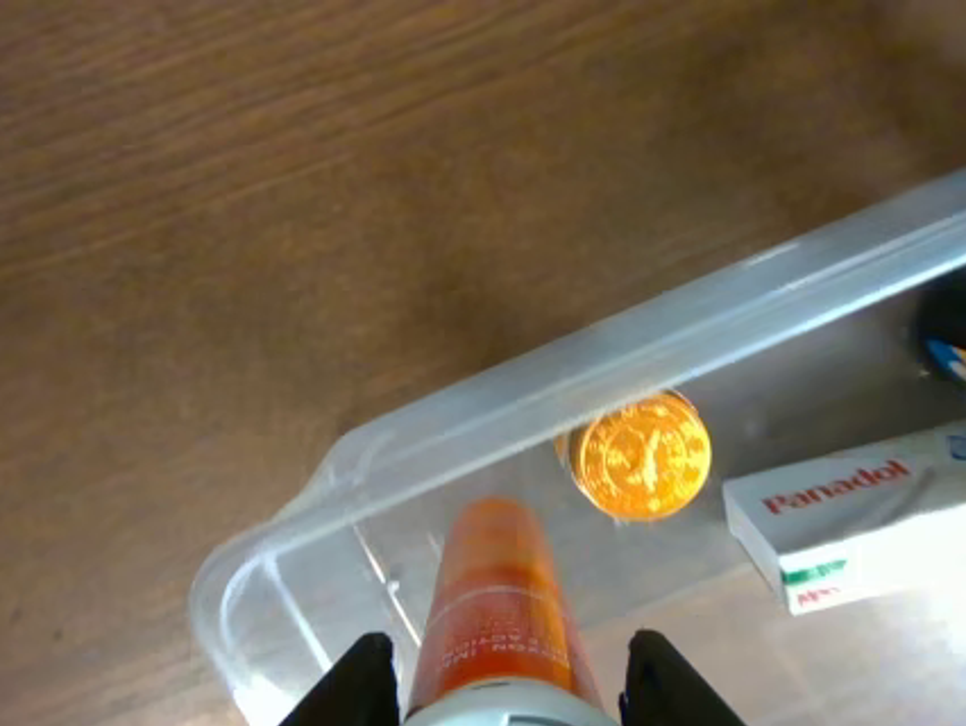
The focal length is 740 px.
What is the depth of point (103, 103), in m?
0.227
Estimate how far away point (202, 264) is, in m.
0.242
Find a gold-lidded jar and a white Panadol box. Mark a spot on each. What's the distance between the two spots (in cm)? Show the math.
Gold-lidded jar: at (636, 454), depth ≈ 20.8 cm
White Panadol box: at (858, 522), depth ≈ 22.5 cm
Difference across the image ≈ 7.5 cm
Depth difference = 22.5 - 20.8 = 1.7 cm
Straight-line distance = sqrt(difference across the image^2 + depth difference^2) = sqrt(7.5^2 + 1.7^2) = 7.7 cm
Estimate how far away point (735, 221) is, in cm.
24.7
